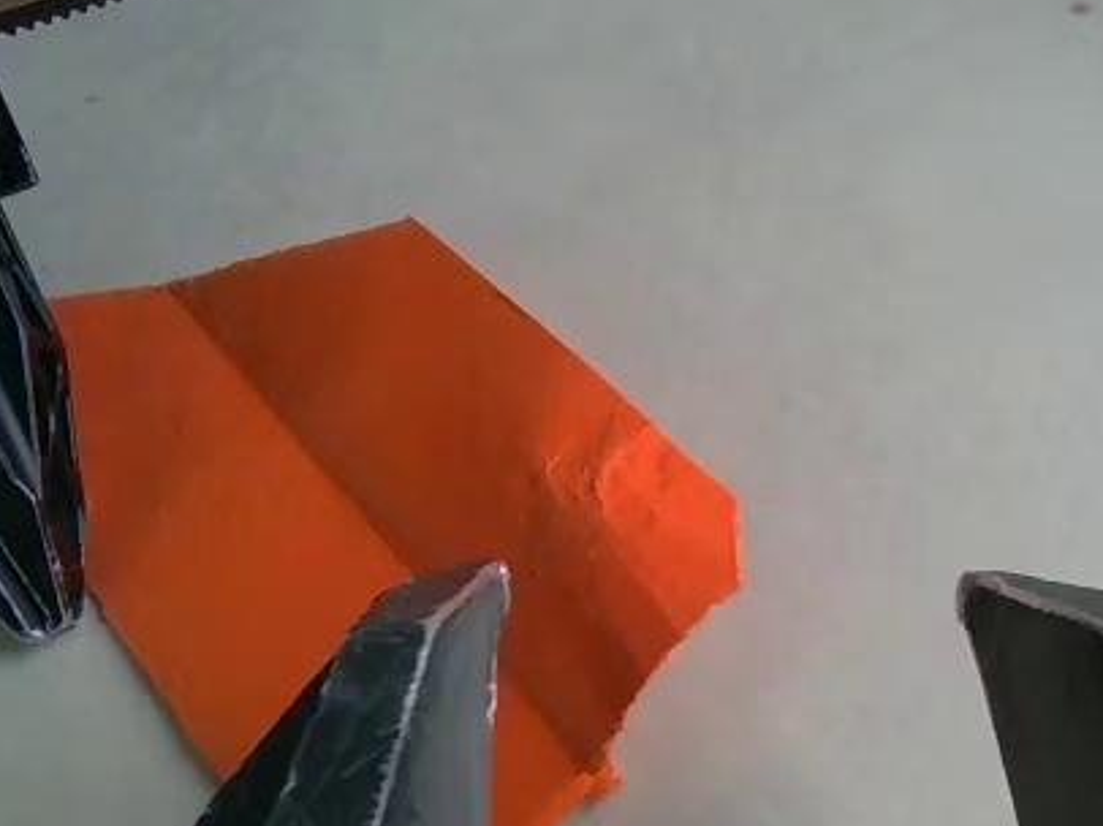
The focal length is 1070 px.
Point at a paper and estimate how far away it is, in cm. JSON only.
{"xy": [324, 422], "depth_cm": 15.3}
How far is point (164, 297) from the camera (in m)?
0.169
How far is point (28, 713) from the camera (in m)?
0.141
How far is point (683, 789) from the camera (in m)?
0.134
